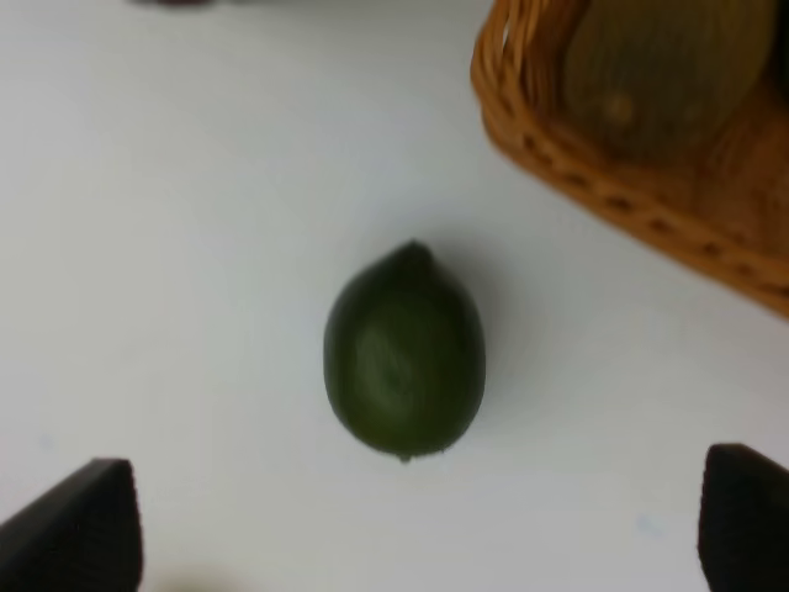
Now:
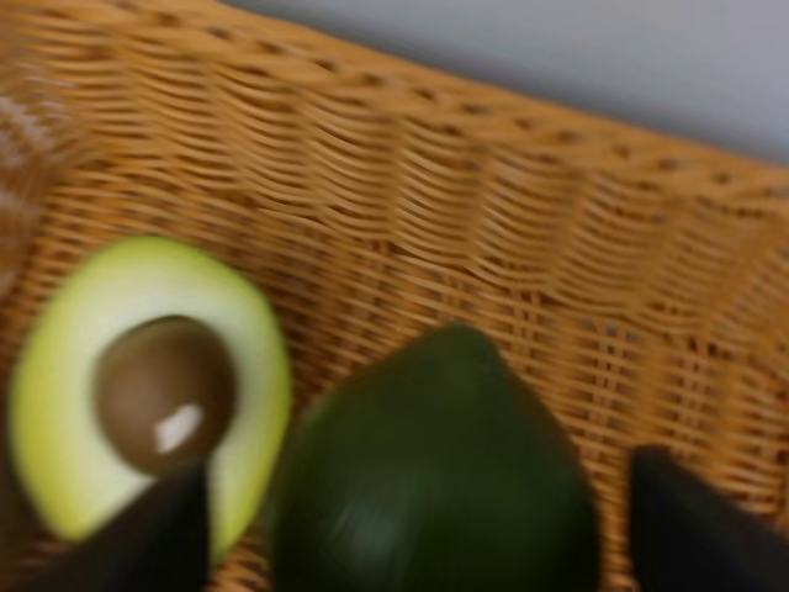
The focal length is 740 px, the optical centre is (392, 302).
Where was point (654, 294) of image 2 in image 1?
out of view
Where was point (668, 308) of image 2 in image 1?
out of view
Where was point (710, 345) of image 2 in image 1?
out of view
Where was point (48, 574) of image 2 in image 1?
on the gripper
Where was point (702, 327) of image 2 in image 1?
out of view
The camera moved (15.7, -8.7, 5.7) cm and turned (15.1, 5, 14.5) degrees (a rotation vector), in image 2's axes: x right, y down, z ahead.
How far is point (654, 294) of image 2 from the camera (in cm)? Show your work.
In image 1: out of view, so can't triangulate
Depth ≈ 24.1 cm
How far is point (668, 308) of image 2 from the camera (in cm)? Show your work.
In image 1: out of view, so can't triangulate
Depth ≈ 24.4 cm
